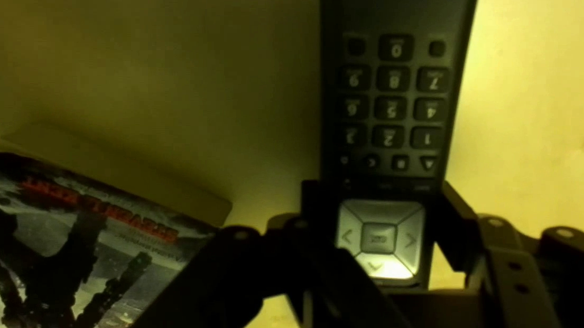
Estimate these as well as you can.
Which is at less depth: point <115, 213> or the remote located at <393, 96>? the remote located at <393, 96>
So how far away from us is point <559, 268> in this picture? 11.1 centimetres
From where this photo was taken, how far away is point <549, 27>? 16.4 centimetres
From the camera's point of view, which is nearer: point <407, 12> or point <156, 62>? point <407, 12>
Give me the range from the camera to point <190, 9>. 17.3 centimetres
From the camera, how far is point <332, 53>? 12.4 centimetres
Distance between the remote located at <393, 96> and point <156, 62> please 11.5 centimetres
